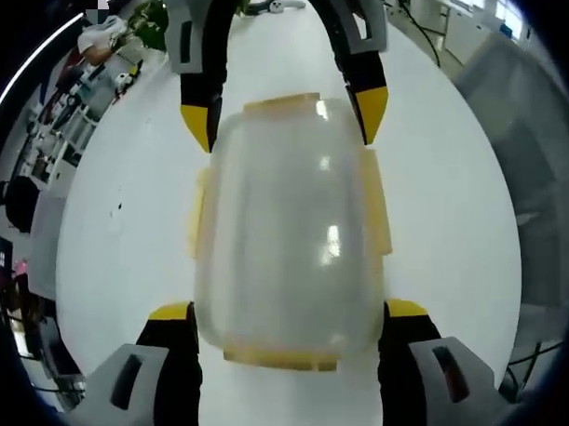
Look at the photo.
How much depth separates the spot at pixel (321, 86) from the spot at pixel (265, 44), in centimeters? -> Around 8.9 cm
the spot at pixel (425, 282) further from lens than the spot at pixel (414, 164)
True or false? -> False
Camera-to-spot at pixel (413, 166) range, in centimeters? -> Around 17.2 cm
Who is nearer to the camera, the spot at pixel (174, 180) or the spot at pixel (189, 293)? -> The spot at pixel (189, 293)
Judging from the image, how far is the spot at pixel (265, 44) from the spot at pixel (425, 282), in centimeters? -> Around 51.0 cm
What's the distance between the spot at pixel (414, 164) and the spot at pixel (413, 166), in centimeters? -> Around 0.3 cm
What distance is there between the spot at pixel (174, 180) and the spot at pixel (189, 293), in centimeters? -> Around 14.9 cm
